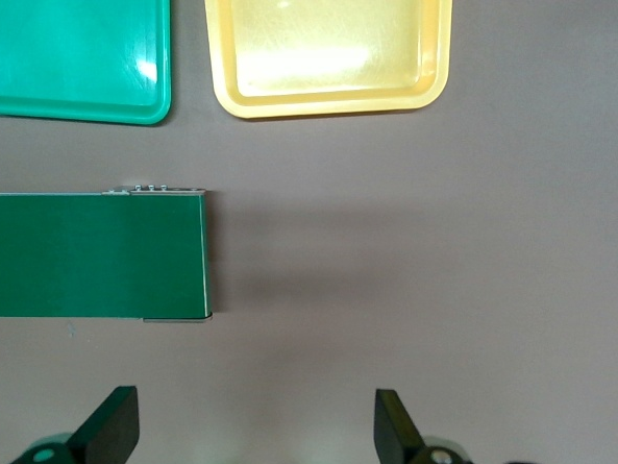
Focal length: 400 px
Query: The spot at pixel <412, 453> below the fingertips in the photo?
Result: Yes.
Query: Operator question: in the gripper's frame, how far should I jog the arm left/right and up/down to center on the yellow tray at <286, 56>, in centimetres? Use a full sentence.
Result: In the tool frame, pointing the fingers straight at the yellow tray at <286, 56> calls for a shift of 1.3 cm right and 25.0 cm up.
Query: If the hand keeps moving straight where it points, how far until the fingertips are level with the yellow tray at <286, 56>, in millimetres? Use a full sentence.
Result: The approach-axis offset between the TCP and the yellow tray at <286, 56> is 336 mm.
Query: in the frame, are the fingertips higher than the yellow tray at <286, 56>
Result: No.
